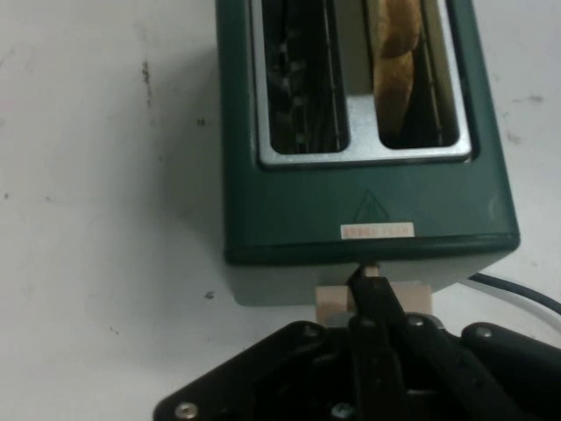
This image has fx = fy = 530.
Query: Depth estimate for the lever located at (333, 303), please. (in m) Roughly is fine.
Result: Maybe 0.23 m.
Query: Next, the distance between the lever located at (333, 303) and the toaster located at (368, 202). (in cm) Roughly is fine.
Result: The distance is about 5 cm.
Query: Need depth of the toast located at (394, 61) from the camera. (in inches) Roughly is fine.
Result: 9 in or so.
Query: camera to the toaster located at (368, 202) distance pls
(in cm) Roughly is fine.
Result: Estimated at 23 cm.
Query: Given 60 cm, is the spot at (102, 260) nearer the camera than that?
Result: yes
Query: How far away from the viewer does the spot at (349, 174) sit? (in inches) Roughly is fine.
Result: It's roughly 9 in from the lens.
